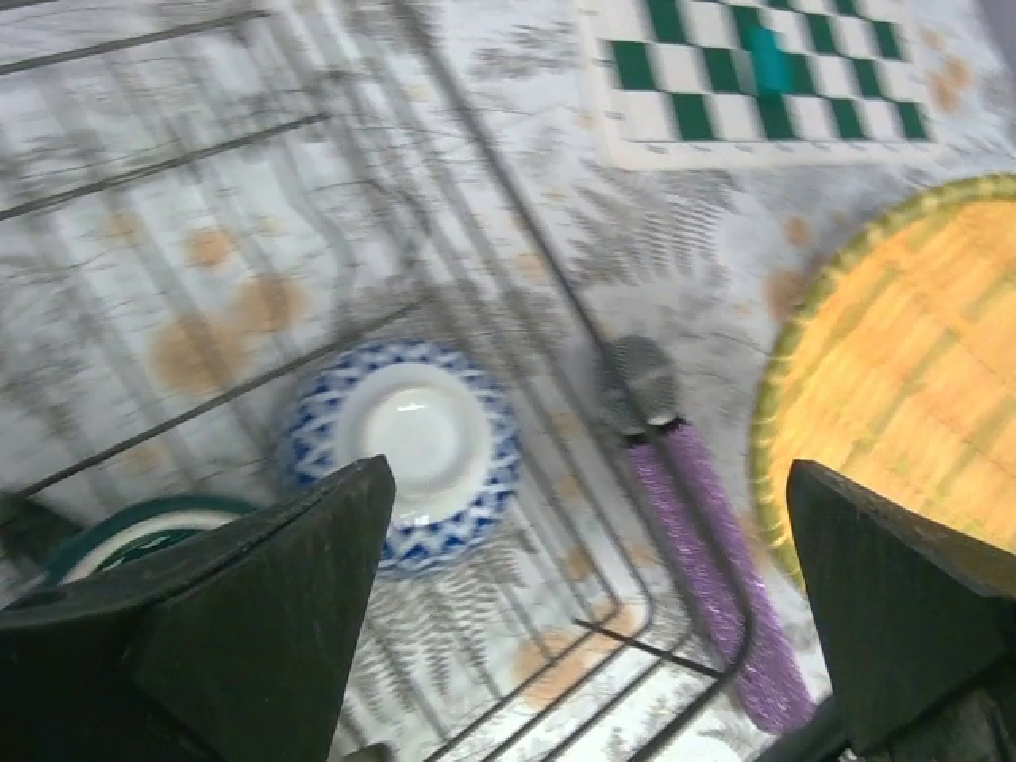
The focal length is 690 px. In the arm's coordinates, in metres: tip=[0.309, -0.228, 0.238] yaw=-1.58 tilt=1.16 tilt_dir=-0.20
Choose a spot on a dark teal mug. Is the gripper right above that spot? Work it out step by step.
Dark teal mug: at (124, 532)
Where the gripper would land: (439, 513)
Error right in the picture ≈ -0.104 m
Error up in the picture ≈ -0.012 m
Picture right, in the arm's axes = (cos(yaw), sin(yaw)) = (cos(-1.58), sin(-1.58)) = (-0.009, -1.000)
Picture up, in the arm's axes = (-sin(yaw), cos(yaw)) = (1.000, -0.009)
Move = error right * picture right + error up * picture up = -0.104 * (-0.009, -1.000) + (-0.012) * (1.000, -0.009) = (-0.011, 0.104) m
New position = tip + move = (0.309, -0.228) + (-0.011, 0.104) = (0.298, -0.124) m
Distance to move = sqrt((-0.011)^2 + 0.104^2) = 0.105 m
Lined up (within 0.02 m)? 0.105 >= 0.02, so no
